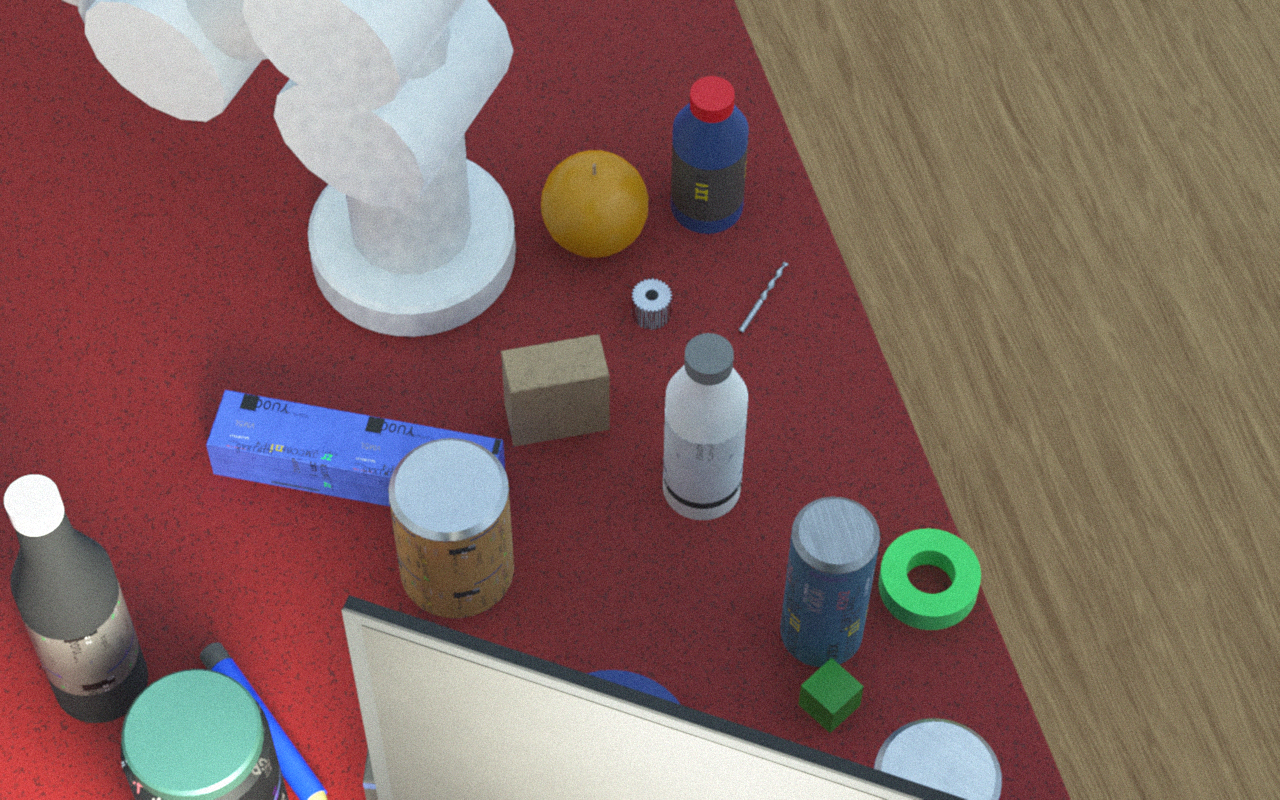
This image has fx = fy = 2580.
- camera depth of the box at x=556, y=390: 1.7 m
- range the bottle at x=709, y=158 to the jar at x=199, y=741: 0.5 m
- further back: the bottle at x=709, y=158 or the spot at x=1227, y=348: The spot at x=1227, y=348
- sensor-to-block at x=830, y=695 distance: 1.6 m
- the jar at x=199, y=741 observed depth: 1.5 m
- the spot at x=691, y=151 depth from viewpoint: 1.8 m
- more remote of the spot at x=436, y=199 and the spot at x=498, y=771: The spot at x=436, y=199
